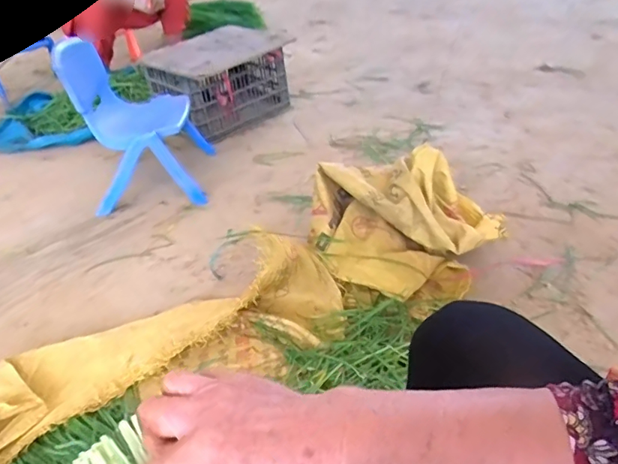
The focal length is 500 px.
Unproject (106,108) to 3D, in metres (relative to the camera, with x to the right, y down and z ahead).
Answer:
(-0.661, -0.404, 1.639)

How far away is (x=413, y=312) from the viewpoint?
1.14 meters

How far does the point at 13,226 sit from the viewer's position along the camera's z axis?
65.36 inches

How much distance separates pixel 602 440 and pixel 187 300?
3.372 ft

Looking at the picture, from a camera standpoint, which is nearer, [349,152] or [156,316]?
[156,316]

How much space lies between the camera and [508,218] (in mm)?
1399

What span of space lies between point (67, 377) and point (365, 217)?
2.516 ft

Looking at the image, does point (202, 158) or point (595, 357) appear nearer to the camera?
point (595, 357)

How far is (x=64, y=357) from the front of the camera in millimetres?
1073

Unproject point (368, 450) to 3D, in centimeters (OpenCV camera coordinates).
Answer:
(3.6, 13.1, 29.9)

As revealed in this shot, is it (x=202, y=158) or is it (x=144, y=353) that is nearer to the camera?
(x=144, y=353)

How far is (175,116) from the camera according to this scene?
1.62m

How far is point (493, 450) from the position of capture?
1.012 feet

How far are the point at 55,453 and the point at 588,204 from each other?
4.714 feet

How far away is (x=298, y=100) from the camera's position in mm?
2275

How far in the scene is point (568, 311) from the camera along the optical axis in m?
1.12

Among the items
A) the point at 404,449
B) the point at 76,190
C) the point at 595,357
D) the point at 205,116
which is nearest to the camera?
the point at 404,449

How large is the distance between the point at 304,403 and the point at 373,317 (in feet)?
2.66

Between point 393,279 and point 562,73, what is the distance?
176.0 centimetres

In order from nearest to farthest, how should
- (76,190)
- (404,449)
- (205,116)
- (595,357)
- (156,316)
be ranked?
(404,449), (595,357), (156,316), (76,190), (205,116)

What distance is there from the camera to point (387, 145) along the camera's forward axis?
1.79 metres

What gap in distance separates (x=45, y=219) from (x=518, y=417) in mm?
1696

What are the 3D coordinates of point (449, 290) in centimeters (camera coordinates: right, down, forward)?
(33.3, 13.9, 118.5)
